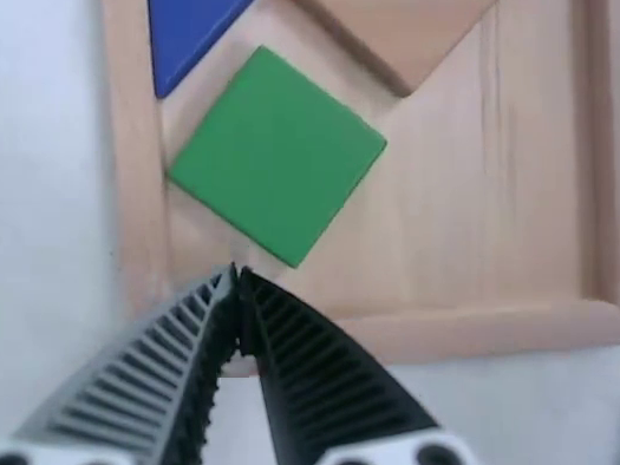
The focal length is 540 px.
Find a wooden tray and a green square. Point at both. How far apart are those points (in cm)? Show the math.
Wooden tray: pixel (489, 236), depth ≈ 12.5 cm
Green square: pixel (276, 156), depth ≈ 11.7 cm
Gap in the image plane ≈ 5.3 cm
Depth gap = 12.5 - 11.7 = 0.8 cm
Distance = sqrt(gap in the image plane^2 + depth gap^2) = sqrt(5.3^2 + 0.8^2) = 5.4 cm
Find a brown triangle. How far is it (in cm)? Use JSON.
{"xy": [400, 26], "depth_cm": 11.7}
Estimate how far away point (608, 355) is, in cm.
12.7
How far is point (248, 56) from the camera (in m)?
0.12
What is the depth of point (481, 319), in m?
0.12
